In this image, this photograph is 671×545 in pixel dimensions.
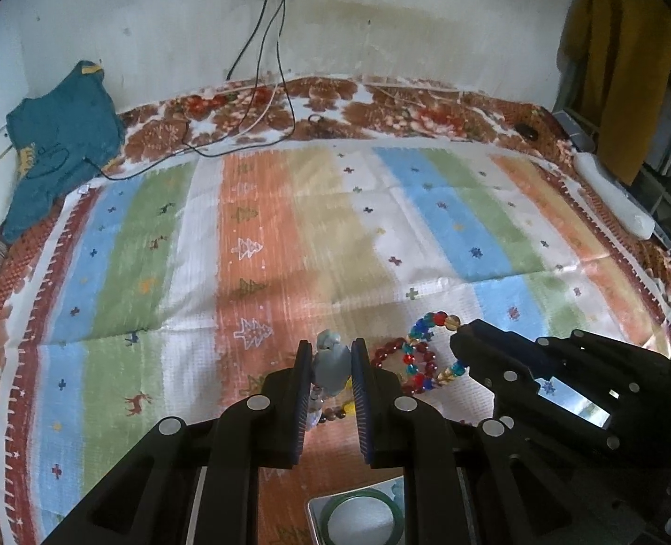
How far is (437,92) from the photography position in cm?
78.8

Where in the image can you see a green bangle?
(361, 524)

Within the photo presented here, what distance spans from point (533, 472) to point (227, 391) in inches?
10.51

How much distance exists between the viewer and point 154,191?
1.477 ft

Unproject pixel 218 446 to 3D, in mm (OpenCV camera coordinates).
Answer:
(-29, 42, 57)

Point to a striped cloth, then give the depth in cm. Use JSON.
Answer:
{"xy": [251, 233], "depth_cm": 39.5}

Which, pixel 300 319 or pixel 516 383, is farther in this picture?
pixel 300 319

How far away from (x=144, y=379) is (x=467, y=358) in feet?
0.99

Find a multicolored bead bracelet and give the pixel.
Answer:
[429, 345]

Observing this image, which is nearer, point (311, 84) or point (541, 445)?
point (541, 445)

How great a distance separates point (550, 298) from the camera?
0.36m

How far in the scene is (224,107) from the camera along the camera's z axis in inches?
26.02

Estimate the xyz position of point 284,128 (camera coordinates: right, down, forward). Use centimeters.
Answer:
(-12.0, -34.3, 62.0)

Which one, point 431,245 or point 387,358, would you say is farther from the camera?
point 431,245

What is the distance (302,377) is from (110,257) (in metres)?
0.43

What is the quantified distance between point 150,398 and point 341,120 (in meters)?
0.71

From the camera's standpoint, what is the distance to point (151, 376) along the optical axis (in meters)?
0.25

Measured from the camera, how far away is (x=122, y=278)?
32.4 centimetres

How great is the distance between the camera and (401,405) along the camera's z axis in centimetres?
7.5

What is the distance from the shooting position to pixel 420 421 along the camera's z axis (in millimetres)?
68
